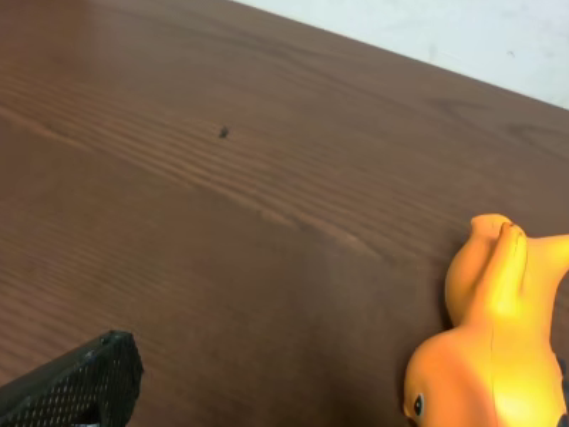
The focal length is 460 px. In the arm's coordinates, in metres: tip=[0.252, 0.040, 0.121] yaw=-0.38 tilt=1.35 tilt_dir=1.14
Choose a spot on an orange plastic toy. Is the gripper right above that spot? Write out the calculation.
Orange plastic toy: pixel (484, 399)
Spot straight below the gripper: below the picture
Error right in the picture ≈ 0.073 m
Error up in the picture ≈ 0.039 m
Picture right, in the arm's axes = (cos(yaw), sin(yaw)) = (cos(-0.38), sin(-0.38)) = (0.929, -0.371)
Picture up, in the arm's axes = (-sin(yaw), cos(yaw)) = (0.371, 0.929)
Move = error right · picture right + error up · picture up = 0.073 · (0.929, -0.371) + 0.039 · (0.371, 0.929) = (0.082, 0.009) m
New position = tip + move = (0.252, 0.040) + (0.082, 0.009) = (0.334, 0.049) m
Length of the move = √(0.082² + 0.009²) = 0.082 m
Lined up (within 0.02 m)? 0.082 ≥ 0.02, so no
